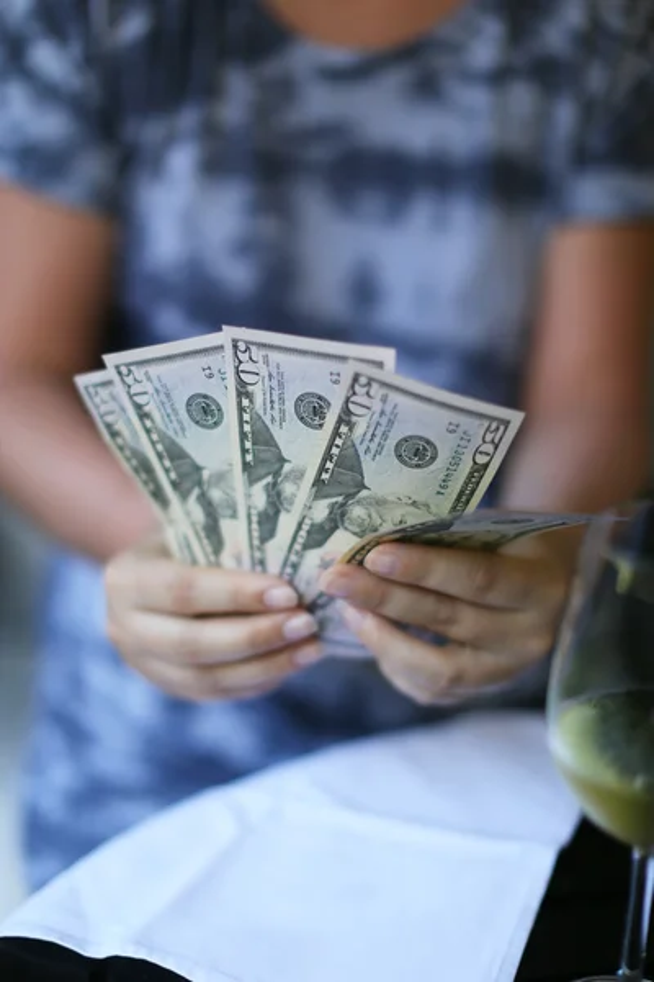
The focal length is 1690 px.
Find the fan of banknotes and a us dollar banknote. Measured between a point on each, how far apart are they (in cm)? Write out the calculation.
Fan of banknotes: at (301, 455), depth ≈ 65.4 cm
Us dollar banknote: at (435, 536), depth ≈ 64.2 cm
Gap in the image plane ≈ 6.0 cm
Depth gap = 65.4 − 64.2 = 1.2 cm
Distance = √(gap in the image plane² + depth gap²) = √(6.0² + 1.2²) = 6.1 cm
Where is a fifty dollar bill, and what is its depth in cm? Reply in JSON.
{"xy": [280, 426], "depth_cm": 64.7}
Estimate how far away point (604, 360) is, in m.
0.937
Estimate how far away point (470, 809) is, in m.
0.737
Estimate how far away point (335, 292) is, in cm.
92.5
